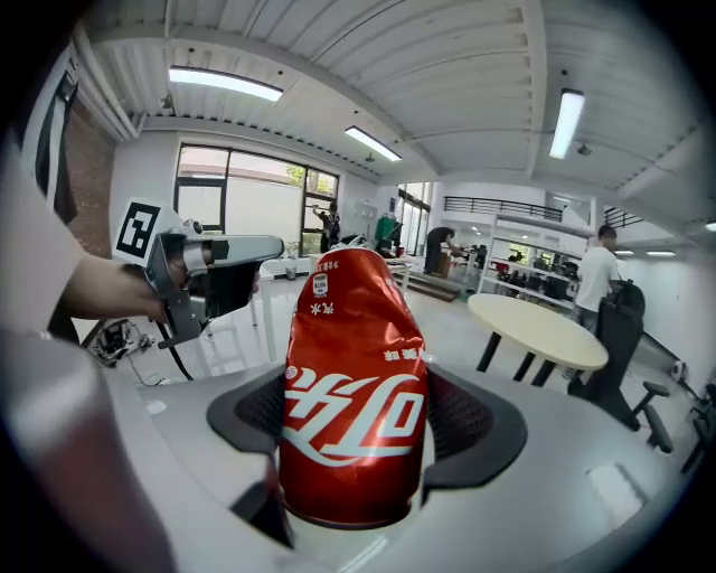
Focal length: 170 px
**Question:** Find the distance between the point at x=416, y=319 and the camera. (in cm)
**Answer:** Depth: 229.0 centimetres.

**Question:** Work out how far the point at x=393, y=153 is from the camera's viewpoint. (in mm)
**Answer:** Roughly 2347 millimetres.

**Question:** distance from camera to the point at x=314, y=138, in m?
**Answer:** Somewhere near 2.533 metres.

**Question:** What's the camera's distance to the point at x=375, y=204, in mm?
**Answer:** The depth is 4693 millimetres.

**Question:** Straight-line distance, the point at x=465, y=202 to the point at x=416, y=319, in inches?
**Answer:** Estimated: 251.9 inches.

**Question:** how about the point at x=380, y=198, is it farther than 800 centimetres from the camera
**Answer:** no

